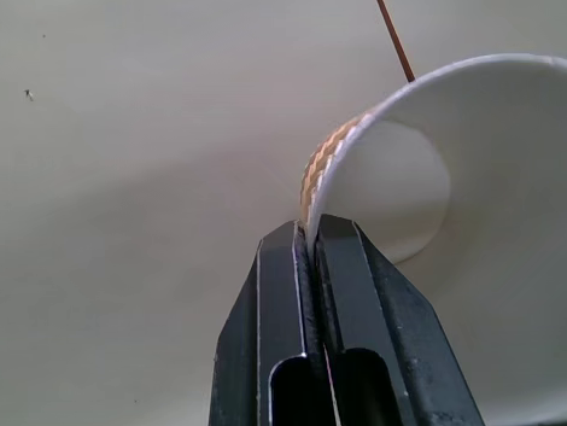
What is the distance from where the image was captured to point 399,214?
0.505 feet

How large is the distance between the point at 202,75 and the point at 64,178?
58 millimetres

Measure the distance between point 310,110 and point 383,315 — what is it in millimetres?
122

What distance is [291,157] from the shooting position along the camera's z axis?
172 mm

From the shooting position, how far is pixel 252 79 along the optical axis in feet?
0.559

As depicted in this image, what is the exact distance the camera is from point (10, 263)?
135 millimetres

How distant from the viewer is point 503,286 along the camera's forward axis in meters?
0.125

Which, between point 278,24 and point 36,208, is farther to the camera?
point 278,24

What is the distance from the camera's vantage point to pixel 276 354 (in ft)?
0.207

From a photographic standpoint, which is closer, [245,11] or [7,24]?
[7,24]

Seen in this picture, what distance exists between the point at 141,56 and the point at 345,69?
77mm

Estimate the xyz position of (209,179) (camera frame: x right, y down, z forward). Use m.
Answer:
(-0.025, -0.011, 0.161)

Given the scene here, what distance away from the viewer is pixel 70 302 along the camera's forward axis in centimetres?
14.0

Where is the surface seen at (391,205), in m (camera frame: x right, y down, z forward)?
(0.034, -0.002, 0.154)

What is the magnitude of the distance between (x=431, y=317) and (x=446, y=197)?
0.092 m

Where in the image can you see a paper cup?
(500,217)

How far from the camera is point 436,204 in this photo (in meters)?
0.153

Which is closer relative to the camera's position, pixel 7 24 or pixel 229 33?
pixel 7 24
